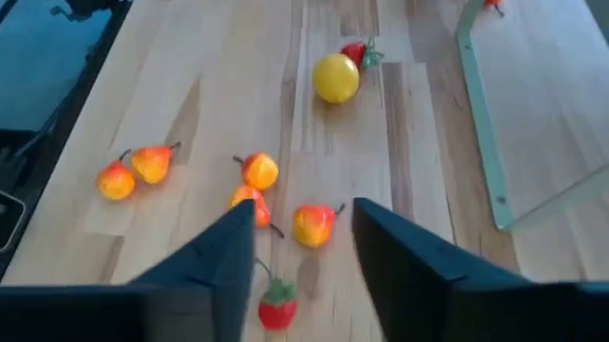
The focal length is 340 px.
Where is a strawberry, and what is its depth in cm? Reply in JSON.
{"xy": [278, 310], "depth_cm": 23.1}
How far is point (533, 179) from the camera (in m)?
0.279
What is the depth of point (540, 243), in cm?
25.4
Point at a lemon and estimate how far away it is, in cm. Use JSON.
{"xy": [335, 77], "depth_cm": 31.1}
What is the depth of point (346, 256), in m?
0.263
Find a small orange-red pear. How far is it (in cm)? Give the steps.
Pixel: (314, 225)
Opposite edges: (318, 206), (320, 246)
Apparent size = √((320 − 318)² + (246 − 206)²) = 40 px
Real size ≈ 2.9 cm
Distance = focal length × real size / apparent size = 340 × 2.9 / 40 = 24.6 cm
